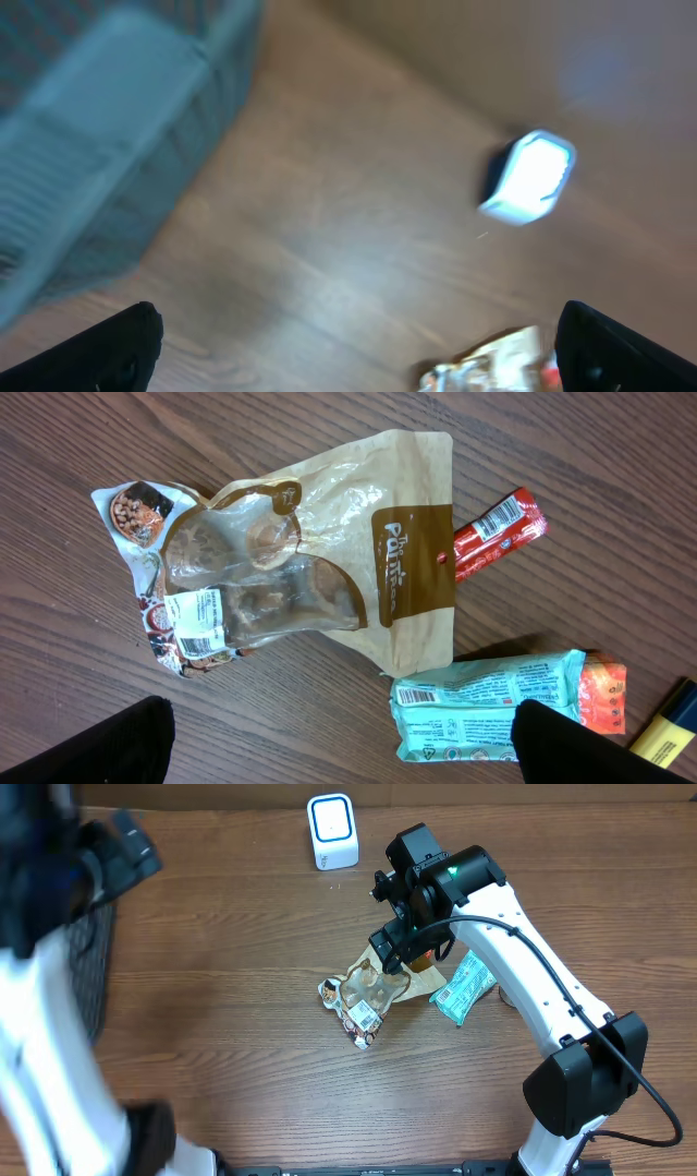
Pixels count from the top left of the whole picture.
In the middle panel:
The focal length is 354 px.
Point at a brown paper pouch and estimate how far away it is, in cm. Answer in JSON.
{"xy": [409, 555], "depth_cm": 21.4}
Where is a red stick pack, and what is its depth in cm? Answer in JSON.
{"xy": [499, 528], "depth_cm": 23.1}
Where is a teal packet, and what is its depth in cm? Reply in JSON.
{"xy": [479, 709], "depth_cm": 23.6}
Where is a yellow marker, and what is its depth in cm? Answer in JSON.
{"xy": [670, 724], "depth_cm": 26.1}
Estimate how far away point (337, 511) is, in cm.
20.9
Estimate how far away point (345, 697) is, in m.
0.275
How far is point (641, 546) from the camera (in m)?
0.242
